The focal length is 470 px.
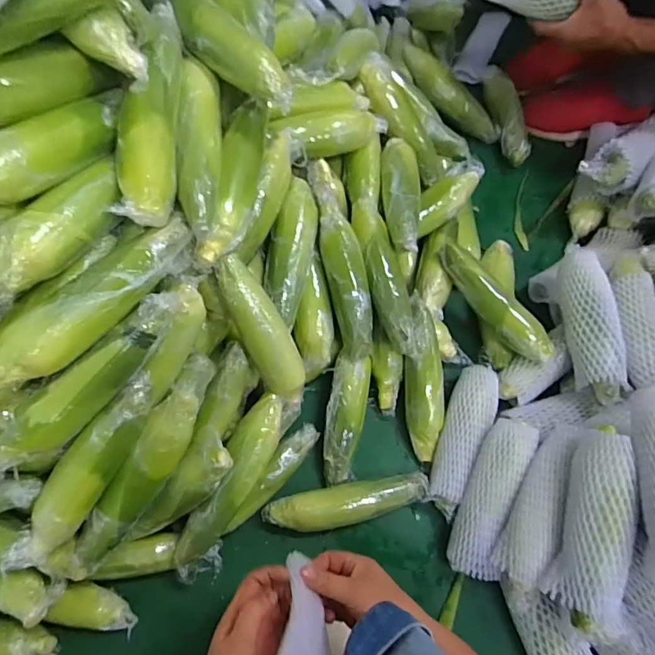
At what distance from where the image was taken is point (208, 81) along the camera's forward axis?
0.56 m

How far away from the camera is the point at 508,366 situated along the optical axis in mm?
744

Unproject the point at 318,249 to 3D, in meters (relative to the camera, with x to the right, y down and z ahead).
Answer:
(-0.012, -0.107, 0.688)

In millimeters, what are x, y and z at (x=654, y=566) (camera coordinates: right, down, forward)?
(355, 261, 480)

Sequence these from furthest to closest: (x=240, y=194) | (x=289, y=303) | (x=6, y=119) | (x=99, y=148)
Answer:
1. (x=289, y=303)
2. (x=240, y=194)
3. (x=99, y=148)
4. (x=6, y=119)

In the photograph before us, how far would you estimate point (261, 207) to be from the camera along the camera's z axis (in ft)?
2.06

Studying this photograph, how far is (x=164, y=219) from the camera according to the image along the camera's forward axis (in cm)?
48.4

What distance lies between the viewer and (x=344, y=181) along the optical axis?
0.78 meters

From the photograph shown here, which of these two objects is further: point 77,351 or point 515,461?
point 515,461

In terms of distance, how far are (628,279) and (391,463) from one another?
0.46 metres

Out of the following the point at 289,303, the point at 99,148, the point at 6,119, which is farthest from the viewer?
the point at 289,303

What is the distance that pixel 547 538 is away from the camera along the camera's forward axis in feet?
1.79

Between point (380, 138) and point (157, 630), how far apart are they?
82.2cm

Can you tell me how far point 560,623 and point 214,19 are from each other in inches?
31.65

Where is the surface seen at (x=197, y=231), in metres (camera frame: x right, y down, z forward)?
(-0.137, -0.098, 0.508)

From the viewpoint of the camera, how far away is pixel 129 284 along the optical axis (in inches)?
18.53

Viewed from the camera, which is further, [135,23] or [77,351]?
[135,23]

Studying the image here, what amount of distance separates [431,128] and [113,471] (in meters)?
0.76

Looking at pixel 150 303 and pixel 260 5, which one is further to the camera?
pixel 260 5

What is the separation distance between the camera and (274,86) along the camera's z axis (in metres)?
0.53

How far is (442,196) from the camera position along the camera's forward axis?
2.524ft

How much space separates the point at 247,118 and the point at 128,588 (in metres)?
0.63

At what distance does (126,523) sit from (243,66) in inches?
20.82
